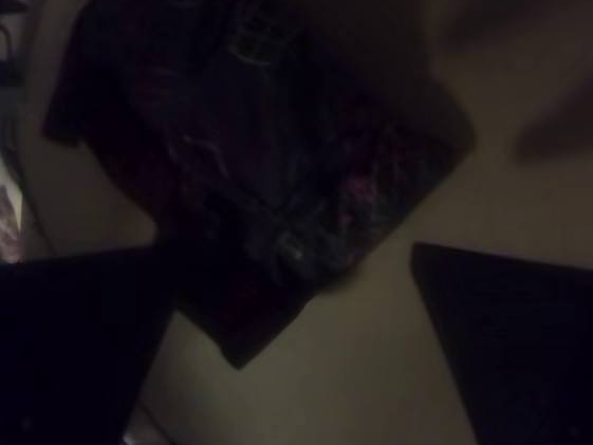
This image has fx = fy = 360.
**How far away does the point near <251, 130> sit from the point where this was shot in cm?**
13.1 cm.

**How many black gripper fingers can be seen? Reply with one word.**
Two

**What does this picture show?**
A dim, blurry view of a dark, crumpled piece of patterned fabric on a pale surface, with two black gripper fingers at the lower edges.

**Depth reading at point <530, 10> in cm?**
10.0 cm.

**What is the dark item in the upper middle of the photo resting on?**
It is resting on a pale, plain surface.

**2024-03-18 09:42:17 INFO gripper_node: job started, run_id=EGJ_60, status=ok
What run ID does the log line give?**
The run ID is EGJ_60.

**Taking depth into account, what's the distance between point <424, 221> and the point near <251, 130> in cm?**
8.1 cm.

